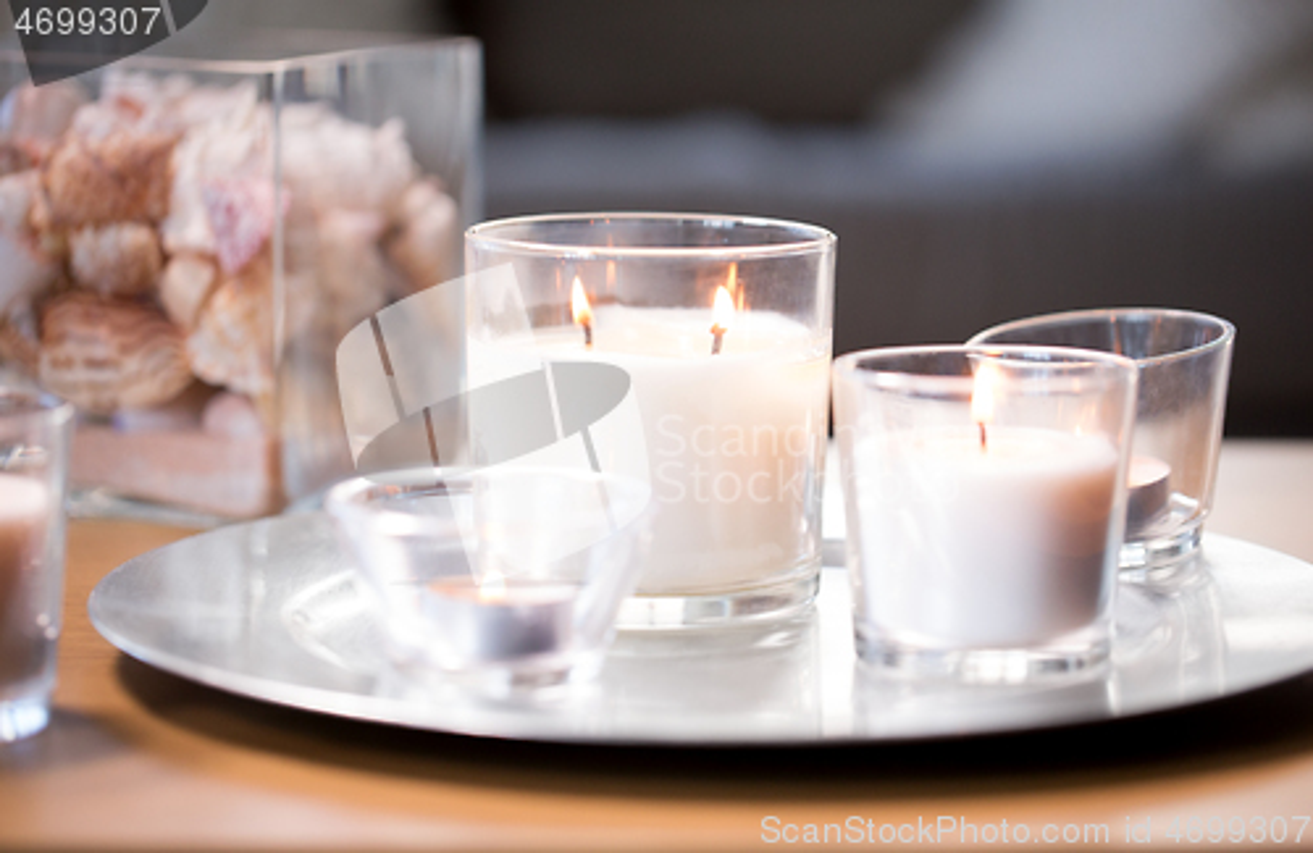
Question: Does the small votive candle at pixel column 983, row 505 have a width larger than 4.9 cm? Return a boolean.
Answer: true

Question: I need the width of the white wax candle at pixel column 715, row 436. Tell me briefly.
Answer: Something like 8.0 cm.

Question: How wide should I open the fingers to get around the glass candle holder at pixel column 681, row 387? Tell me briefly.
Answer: Something like 10.4 cm.

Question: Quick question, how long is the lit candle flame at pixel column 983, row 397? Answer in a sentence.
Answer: It measures roughly 2.1 cm.

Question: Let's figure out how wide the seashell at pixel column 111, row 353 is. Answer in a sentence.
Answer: It measures about 3.9 cm.

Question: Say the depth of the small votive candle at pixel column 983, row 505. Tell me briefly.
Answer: 57.1 cm from the camera.

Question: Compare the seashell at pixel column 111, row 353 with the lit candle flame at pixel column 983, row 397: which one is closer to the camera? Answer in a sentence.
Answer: The lit candle flame is closer to the camera.

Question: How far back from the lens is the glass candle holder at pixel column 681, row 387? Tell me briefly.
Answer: Roughly 61.8 cm.

